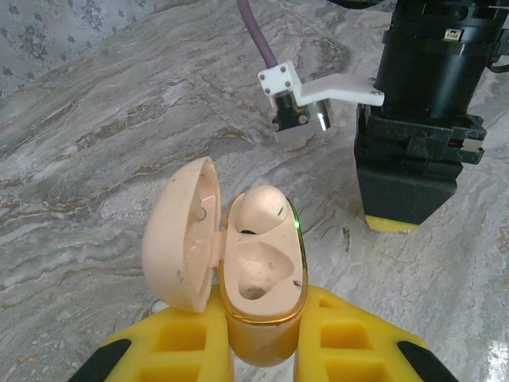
1. If the earbud at column 264, row 204 were exchanged with the lid, would the earbud at column 264, row 204 have to travel leftward in the camera's view?
Yes
2. From the camera's view, which side of the earbud at column 264, row 204 faces away from the lid, right or left, so a sideways reach there won't hit the lid?
Right
